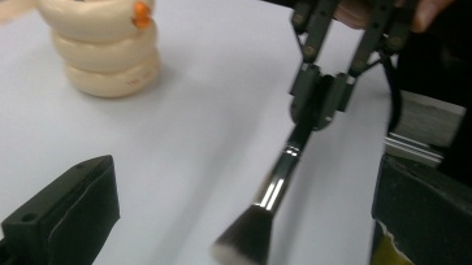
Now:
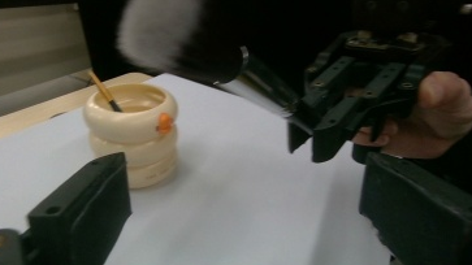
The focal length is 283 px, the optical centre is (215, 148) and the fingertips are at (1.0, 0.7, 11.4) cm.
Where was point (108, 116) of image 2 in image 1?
[70, 8]
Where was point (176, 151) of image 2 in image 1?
[157, 53]
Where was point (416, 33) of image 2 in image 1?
out of view
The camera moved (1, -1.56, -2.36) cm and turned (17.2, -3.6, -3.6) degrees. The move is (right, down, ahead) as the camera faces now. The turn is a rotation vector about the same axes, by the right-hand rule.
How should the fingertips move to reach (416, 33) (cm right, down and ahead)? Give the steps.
Same point in image 1: out of view, so can't triangulate
Estimated depth ~ 18.5 cm
Right of the camera ~ 13.3 cm
Down from the camera ~ -7.6 cm
Offset = (right, down, depth) - fingertips = (13.3, -7.6, 18.5) - (1.0, 0.7, 11.4) = (12.3, -8.3, 7.1) cm
If I closed now, would that point be between the fingertips? no
